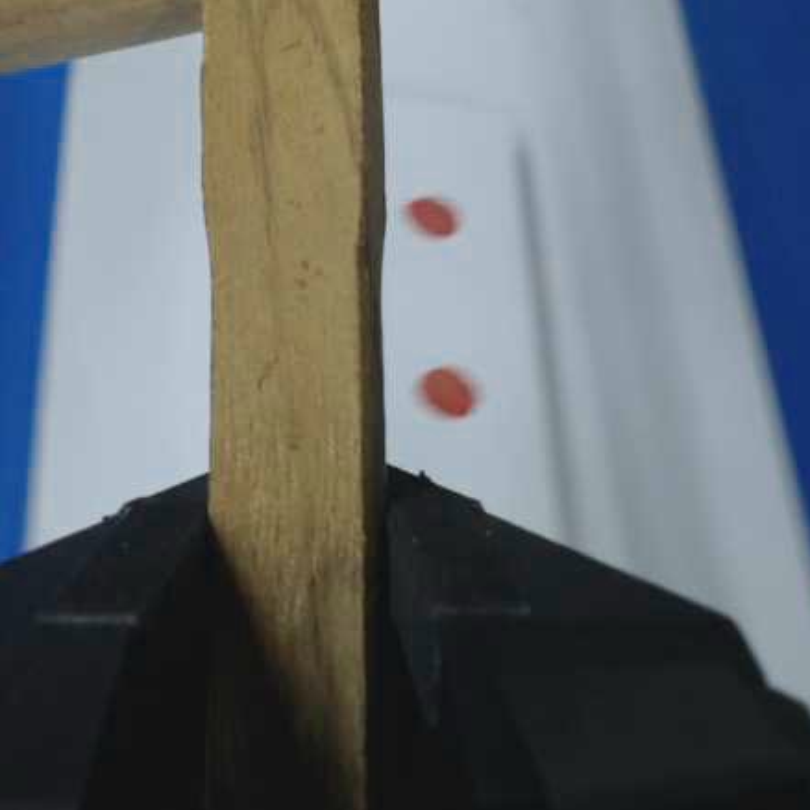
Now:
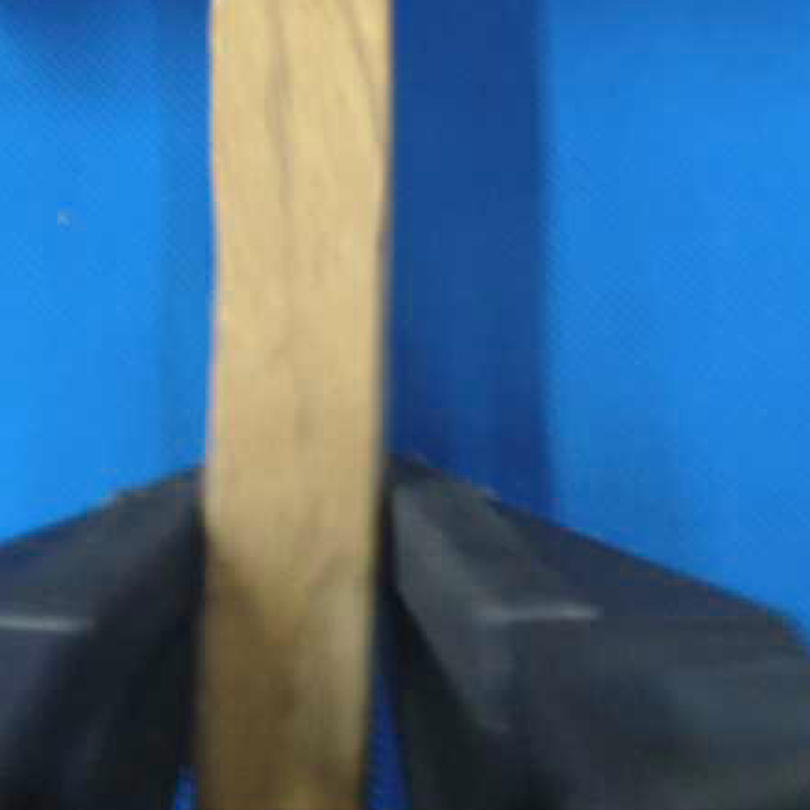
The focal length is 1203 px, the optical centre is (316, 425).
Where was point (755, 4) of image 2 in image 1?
out of view
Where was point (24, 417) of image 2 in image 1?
out of view
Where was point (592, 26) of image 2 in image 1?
out of view
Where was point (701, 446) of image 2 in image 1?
out of view
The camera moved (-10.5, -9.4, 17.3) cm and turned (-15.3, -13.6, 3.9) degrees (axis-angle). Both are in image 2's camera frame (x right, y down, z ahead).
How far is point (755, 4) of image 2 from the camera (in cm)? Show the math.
Same point in image 1: out of view, so can't triangulate
Estimated depth ≈ 17.2 cm
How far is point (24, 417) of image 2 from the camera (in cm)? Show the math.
Same point in image 1: out of view, so can't triangulate
Estimated depth ≈ 16.7 cm
